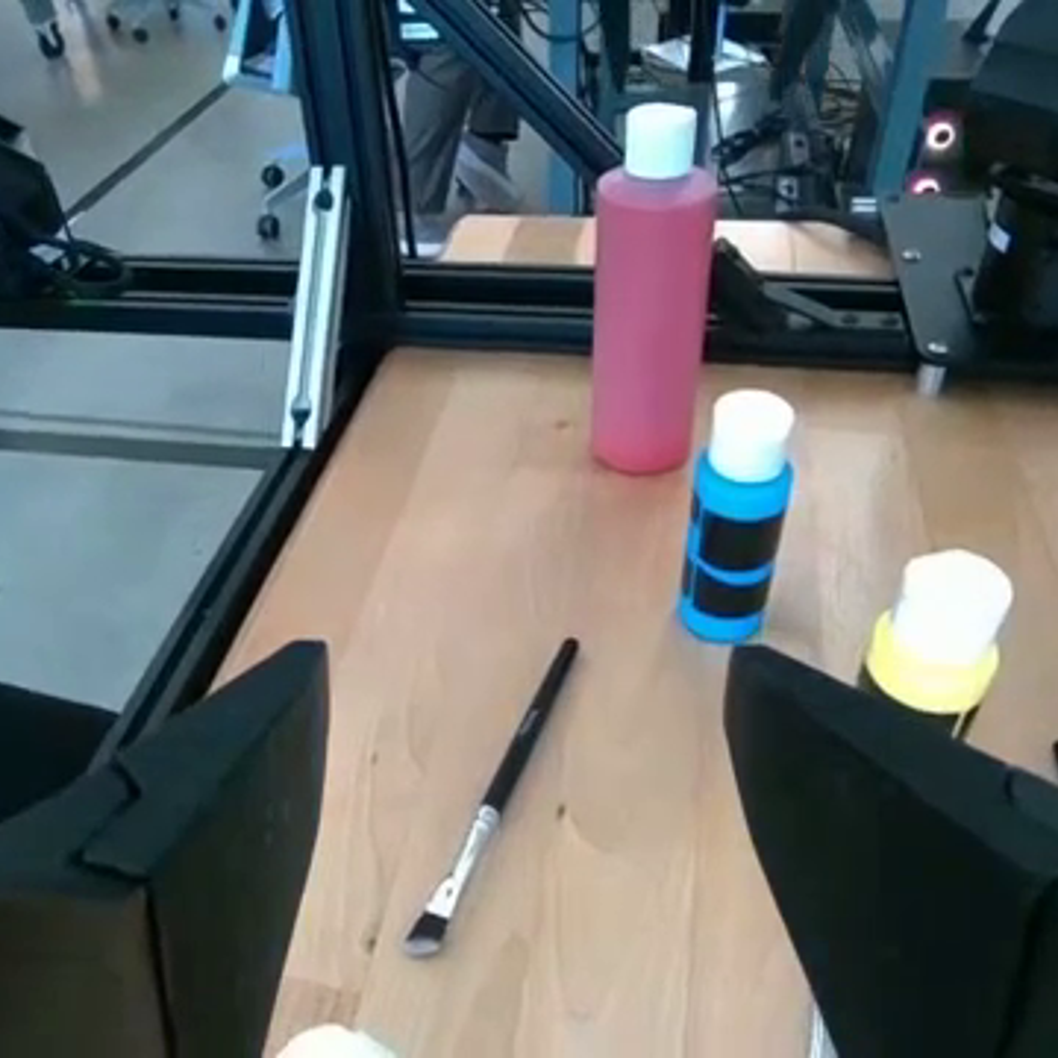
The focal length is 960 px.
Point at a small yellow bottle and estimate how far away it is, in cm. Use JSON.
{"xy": [933, 659], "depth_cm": 26.0}
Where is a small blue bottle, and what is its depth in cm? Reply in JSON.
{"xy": [742, 468], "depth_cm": 32.6}
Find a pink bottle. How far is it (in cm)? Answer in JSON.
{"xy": [659, 192], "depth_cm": 37.8}
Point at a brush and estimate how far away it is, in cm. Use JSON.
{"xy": [424, 944], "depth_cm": 29.1}
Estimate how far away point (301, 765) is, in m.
0.092
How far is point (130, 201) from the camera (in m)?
2.941
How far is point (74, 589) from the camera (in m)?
1.652
